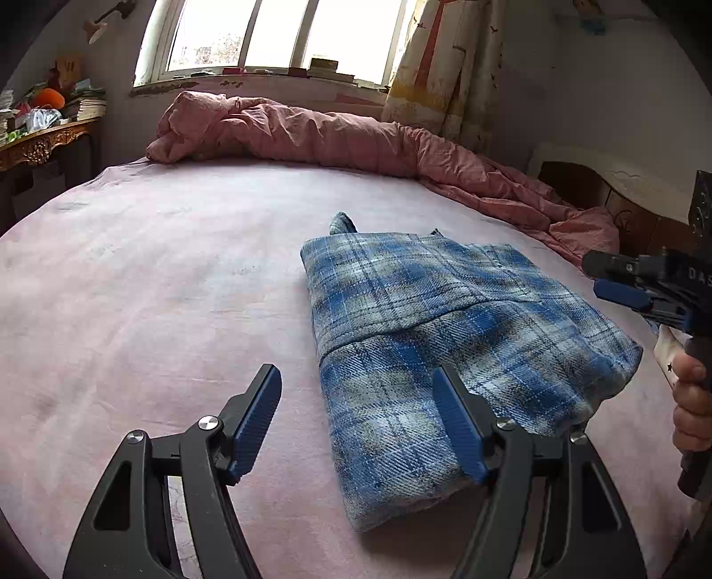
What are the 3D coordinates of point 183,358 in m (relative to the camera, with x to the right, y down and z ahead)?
(-0.109, 0.039, 0.145)

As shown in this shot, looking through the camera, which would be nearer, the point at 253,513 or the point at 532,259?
the point at 253,513

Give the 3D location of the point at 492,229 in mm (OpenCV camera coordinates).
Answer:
(349, -173, 616)

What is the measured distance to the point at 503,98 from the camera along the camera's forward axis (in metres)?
1.035

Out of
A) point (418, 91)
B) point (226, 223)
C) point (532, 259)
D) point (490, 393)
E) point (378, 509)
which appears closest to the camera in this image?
point (378, 509)

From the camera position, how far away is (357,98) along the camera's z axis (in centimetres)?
97.4

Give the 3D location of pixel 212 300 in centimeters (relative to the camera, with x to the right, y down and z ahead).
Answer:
(-11.3, 0.3, 19.6)

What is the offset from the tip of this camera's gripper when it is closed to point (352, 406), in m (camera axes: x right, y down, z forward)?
(-0.001, 0.013, -0.017)

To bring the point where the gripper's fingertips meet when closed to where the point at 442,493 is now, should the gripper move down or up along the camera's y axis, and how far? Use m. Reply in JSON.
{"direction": "down", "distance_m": 0.040}

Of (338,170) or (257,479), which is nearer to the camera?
(257,479)

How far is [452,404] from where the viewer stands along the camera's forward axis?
0.285 feet

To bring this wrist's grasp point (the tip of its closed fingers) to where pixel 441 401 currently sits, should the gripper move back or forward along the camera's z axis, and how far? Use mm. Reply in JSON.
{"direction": "back", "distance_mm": 34}

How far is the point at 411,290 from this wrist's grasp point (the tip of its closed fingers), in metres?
0.056

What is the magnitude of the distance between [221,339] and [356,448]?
0.119 metres

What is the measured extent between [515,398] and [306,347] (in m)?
0.132

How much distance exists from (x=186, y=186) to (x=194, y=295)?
0.384 metres

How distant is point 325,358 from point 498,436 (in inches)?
3.74

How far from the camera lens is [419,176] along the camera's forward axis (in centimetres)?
93.1

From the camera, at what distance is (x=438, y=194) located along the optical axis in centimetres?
83.8

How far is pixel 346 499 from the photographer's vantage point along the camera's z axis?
0.096 meters

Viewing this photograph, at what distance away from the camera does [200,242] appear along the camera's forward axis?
26.9 cm

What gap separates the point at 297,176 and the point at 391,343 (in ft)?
2.010

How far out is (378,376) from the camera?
0.121m

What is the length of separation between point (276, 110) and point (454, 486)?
1007 mm

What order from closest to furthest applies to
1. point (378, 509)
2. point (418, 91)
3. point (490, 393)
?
point (378, 509) < point (490, 393) < point (418, 91)

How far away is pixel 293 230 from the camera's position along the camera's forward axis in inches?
13.60

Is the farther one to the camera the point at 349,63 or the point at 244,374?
the point at 349,63
